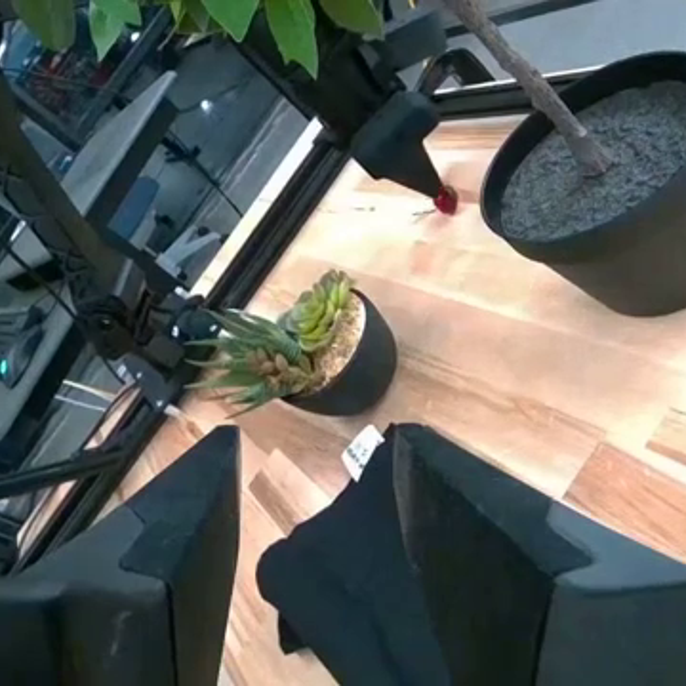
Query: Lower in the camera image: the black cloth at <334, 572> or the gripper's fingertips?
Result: The black cloth at <334, 572>
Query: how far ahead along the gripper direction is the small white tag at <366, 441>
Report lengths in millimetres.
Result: About 307 mm
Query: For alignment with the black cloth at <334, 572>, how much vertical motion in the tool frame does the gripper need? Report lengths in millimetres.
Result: Down by 217 mm
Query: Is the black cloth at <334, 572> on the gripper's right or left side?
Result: Right
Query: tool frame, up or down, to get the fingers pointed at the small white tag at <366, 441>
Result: Down
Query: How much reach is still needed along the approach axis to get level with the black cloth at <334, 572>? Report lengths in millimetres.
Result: About 219 mm
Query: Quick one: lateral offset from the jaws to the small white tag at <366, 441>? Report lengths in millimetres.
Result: Right by 62 mm
